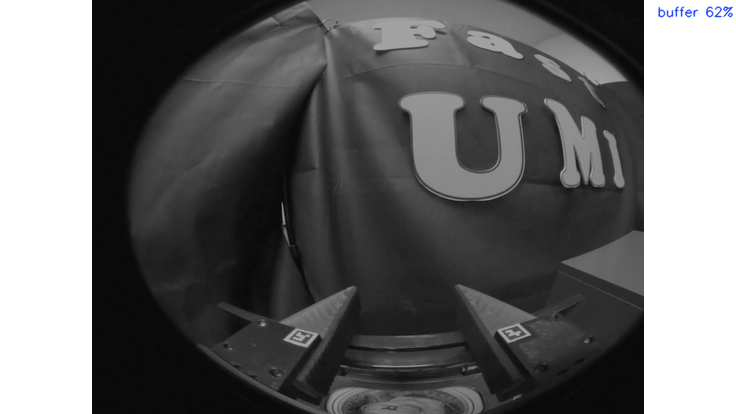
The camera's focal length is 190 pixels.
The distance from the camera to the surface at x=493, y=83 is 0.280 m.
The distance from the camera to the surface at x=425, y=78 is 0.322 m.
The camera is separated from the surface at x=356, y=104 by 0.362 m.
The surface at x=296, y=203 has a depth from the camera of 0.363 m.
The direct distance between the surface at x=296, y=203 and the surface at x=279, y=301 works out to 0.229 m.
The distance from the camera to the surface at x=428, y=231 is 0.347 m.
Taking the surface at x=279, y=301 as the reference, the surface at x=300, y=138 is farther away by 0.050 m.
